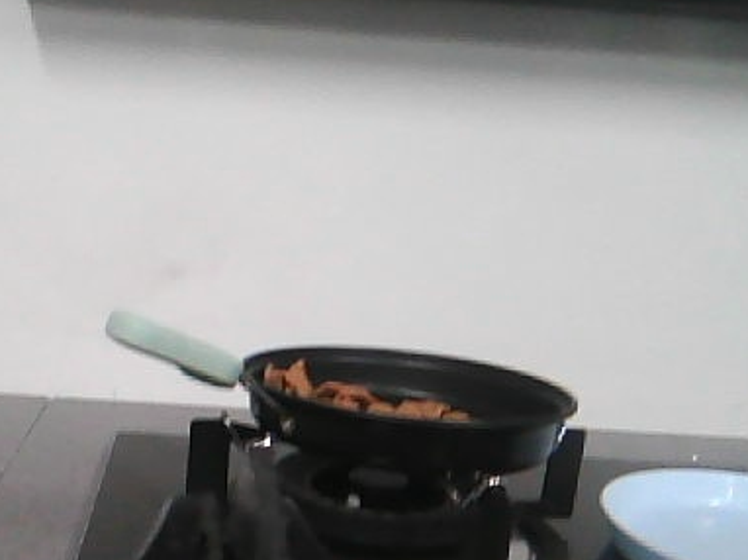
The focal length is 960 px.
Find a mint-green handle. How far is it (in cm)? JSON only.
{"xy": [206, 361], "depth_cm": 40.8}
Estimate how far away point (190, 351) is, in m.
0.404
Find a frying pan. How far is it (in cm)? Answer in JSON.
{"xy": [523, 423], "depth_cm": 40.8}
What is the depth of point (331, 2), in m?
0.689
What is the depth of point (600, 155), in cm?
72.4
